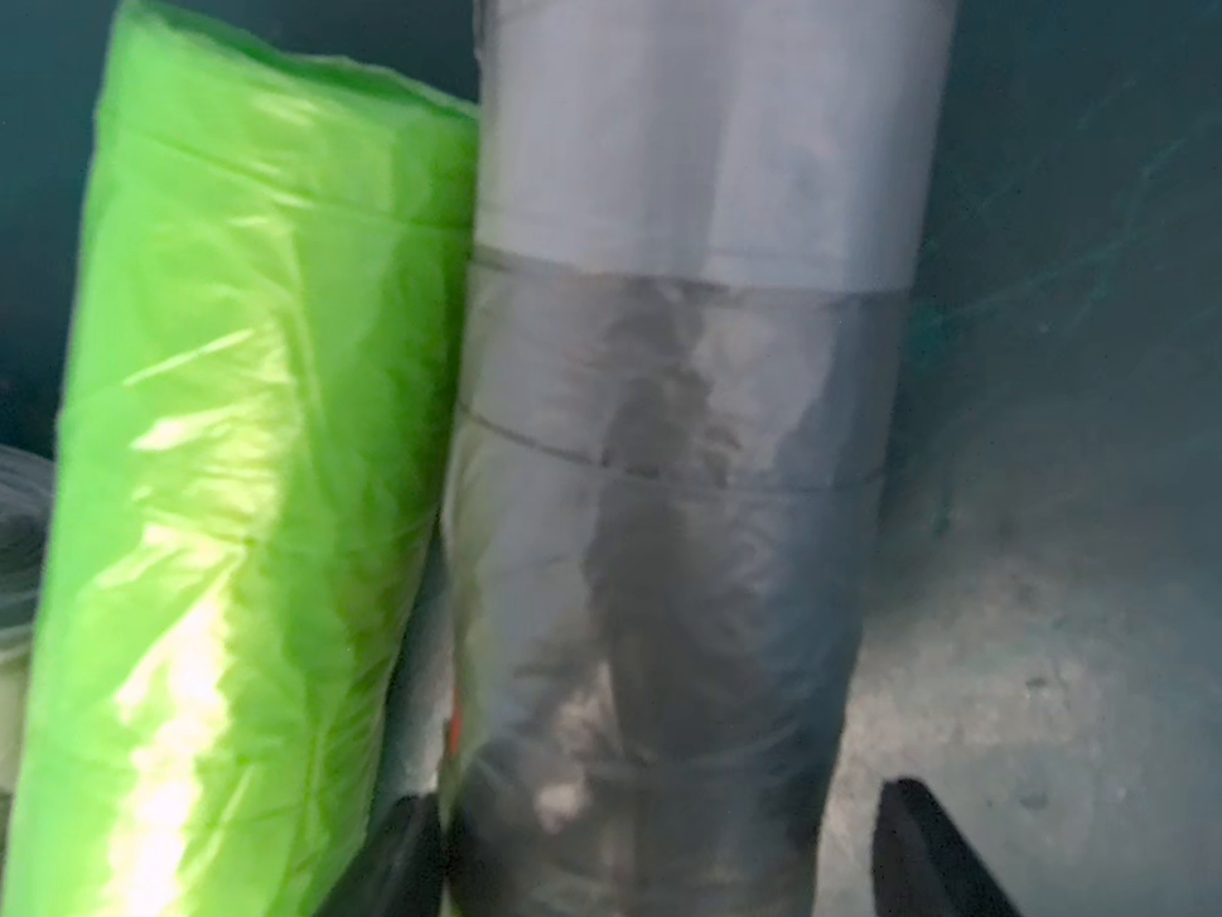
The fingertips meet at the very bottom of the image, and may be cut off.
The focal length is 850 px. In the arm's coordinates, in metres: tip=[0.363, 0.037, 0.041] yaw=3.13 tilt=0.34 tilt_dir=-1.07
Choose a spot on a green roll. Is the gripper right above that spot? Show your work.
Green roll: at (265, 329)
Going straight down, the gripper lands at: (663, 868)
Error right in the image: about -0.038 m
Error up in the image: about 0.056 m
Image right, in the arm's axes = (cos(yaw), sin(yaw)) = (cos(3.13), sin(3.13)) = (-1.000, 0.012)
Image up, in the arm's axes = (-sin(yaw), cos(yaw)) = (-0.012, -1.000)
Move = error right * image right + error up * image up = -0.038 * (-1.000, 0.012) + 0.056 * (-0.012, -1.000) = (0.037, -0.056) m
New position = tip + move = (0.363, 0.037) + (0.037, -0.056) = (0.400, -0.019) m
Distance to move = sqrt(0.037^2 + (-0.056)^2) = 0.067 m
Lined up (within 0.02 m)? 0.067 >= 0.02, so no
